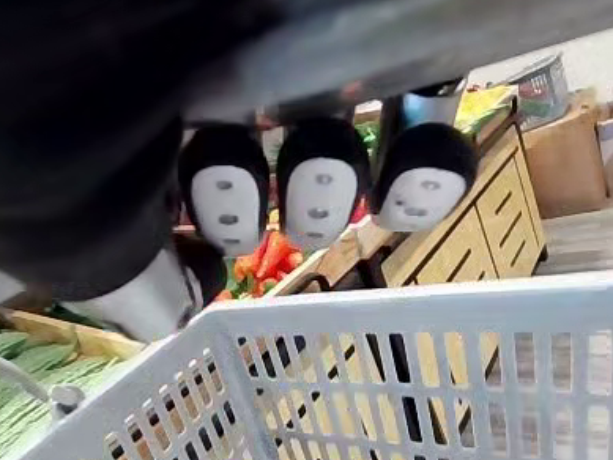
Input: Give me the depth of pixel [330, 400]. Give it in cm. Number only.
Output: 30.3
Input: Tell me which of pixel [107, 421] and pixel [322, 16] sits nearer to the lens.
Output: pixel [322, 16]
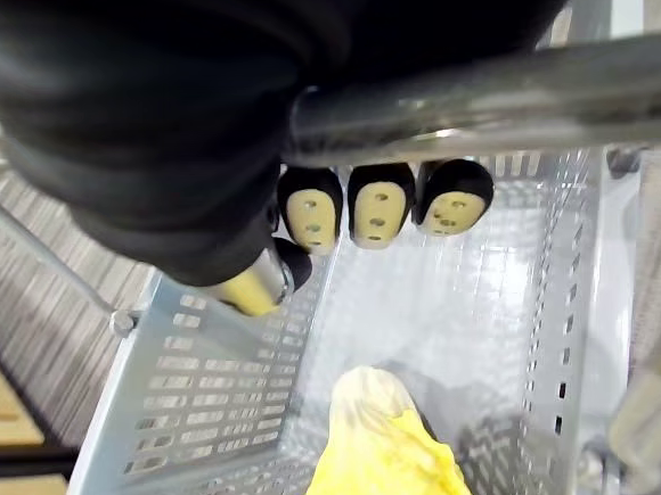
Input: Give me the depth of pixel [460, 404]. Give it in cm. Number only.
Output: 31.4
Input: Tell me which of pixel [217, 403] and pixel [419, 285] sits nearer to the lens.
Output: pixel [217, 403]
